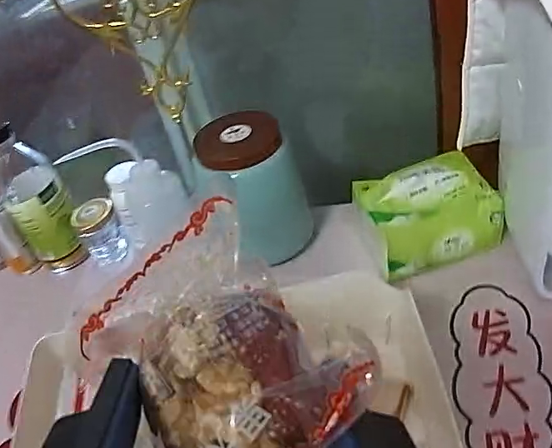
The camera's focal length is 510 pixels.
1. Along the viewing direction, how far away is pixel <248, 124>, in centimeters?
It's 48.6 cm away.
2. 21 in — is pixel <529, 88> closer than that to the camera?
yes
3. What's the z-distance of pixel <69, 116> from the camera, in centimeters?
Somewhere near 56.1 cm.
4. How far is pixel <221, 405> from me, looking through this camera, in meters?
About 0.096 m from the camera.
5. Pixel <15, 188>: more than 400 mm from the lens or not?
yes
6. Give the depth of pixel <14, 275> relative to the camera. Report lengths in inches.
It's about 23.7 in away.
